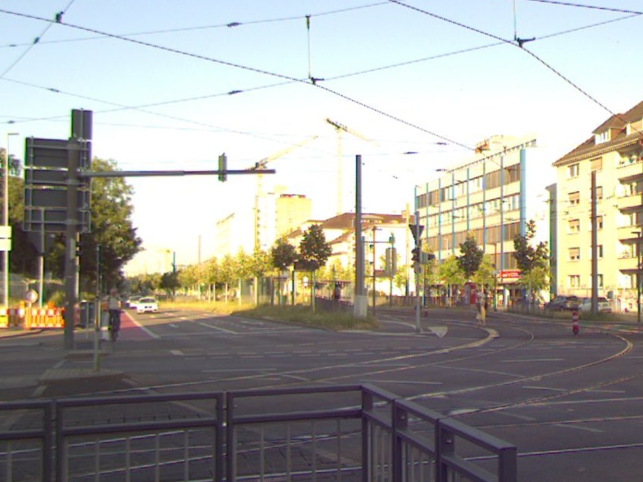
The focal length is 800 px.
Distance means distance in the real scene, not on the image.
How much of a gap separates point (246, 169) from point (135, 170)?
339 centimetres

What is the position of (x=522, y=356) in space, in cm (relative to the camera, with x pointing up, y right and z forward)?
(-248, 450, 1746)

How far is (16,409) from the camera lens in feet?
36.4

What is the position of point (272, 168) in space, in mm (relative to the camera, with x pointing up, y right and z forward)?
(2328, -1547, 27608)

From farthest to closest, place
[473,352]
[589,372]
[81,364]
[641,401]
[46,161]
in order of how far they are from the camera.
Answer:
1. [46,161]
2. [473,352]
3. [81,364]
4. [589,372]
5. [641,401]

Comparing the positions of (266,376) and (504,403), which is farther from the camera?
(266,376)

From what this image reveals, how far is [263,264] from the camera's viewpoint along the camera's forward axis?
6878cm

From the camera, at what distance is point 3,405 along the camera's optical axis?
453 inches

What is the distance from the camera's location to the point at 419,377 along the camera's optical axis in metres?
13.4

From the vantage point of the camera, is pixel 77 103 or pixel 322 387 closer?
pixel 322 387

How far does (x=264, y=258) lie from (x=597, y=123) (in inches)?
1373

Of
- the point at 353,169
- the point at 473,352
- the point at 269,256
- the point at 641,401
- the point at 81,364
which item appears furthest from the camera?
the point at 269,256

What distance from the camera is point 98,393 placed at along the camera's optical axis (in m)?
12.3

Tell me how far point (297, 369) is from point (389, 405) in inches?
198

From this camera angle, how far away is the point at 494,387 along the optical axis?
12.3 meters

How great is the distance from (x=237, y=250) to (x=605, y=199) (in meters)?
35.4

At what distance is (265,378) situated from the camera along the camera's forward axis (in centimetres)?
1410

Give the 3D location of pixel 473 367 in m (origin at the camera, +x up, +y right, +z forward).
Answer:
(-2.34, 2.91, 15.04)

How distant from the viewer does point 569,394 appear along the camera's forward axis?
11.2m

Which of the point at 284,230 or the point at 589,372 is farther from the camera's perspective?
the point at 284,230

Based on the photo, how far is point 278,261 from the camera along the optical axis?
195 ft

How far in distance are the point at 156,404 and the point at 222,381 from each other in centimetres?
257

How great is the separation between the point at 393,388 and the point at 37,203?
17.2 m
